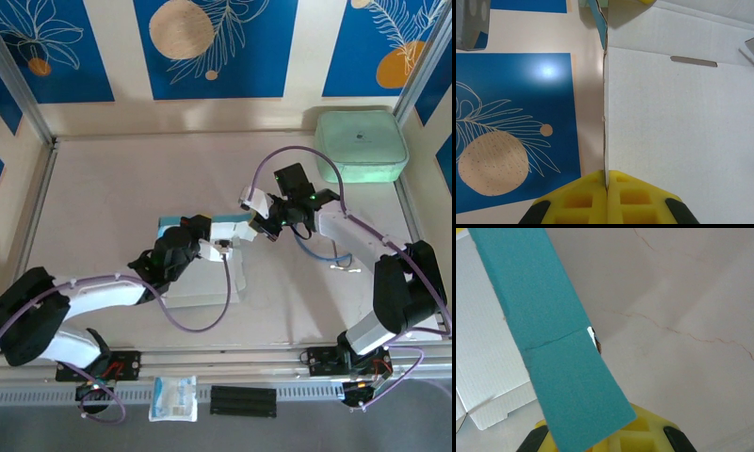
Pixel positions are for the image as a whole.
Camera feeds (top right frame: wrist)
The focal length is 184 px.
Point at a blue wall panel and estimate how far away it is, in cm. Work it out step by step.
Location: (517, 131)
Endpoints: (518, 54), (518, 201)
Apparent size = 201 - 54 = 147 px
Real size ≈ 41.4 cm
Distance from the camera = focal length × real size / apparent size = 184 × 41.4 / 147 = 51.8 cm
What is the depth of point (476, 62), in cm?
49.7
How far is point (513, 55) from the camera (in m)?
0.521
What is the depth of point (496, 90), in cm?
50.5
